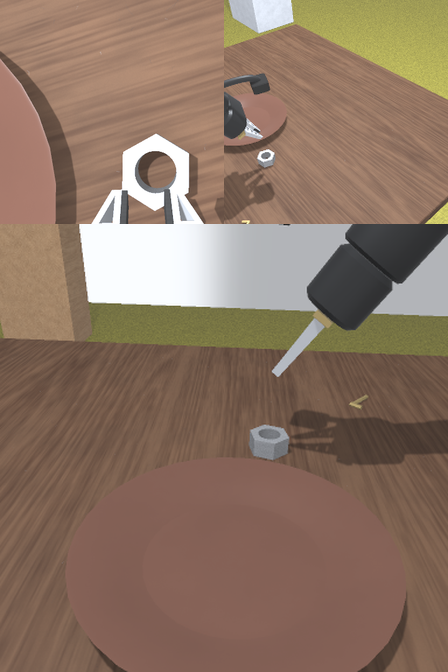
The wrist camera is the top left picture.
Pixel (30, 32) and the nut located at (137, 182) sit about 12 centimetres from each other.
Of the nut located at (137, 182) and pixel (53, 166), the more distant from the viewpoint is pixel (53, 166).
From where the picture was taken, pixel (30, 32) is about 24 centimetres away.
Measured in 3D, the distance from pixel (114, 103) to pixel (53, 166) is 6 centimetres.
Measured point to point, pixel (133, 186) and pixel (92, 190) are 4 centimetres apart.
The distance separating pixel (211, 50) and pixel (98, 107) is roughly 8 centimetres.
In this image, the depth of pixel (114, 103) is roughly 23 centimetres.
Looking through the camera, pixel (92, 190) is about 23 centimetres away.
